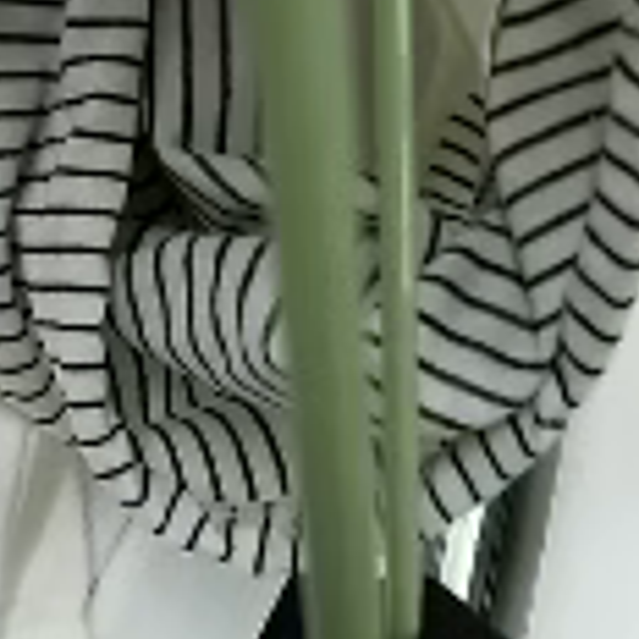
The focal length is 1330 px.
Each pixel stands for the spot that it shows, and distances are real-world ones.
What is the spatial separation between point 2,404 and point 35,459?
0.012 m

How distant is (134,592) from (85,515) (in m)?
0.018

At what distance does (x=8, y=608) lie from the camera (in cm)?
23.8

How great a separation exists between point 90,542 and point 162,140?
78 millimetres

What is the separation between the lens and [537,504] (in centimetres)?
28.9

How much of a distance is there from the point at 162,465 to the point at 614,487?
0.385 ft

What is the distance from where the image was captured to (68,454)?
0.248m

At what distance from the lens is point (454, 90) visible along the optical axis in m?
0.265

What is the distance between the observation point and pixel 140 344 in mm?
226

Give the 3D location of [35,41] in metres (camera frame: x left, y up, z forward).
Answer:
(0.045, 0.044, 0.215)

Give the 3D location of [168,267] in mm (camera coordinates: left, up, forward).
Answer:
(25, 8, 218)

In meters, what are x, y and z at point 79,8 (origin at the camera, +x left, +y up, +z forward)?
(0.037, 0.048, 0.212)

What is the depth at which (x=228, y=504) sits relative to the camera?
0.744 ft

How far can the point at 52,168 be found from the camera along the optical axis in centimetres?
21.3

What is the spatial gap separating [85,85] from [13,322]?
0.041 metres

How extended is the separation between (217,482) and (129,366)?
2.6 cm

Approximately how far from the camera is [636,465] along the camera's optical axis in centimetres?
30.0

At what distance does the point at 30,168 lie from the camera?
8.45 inches
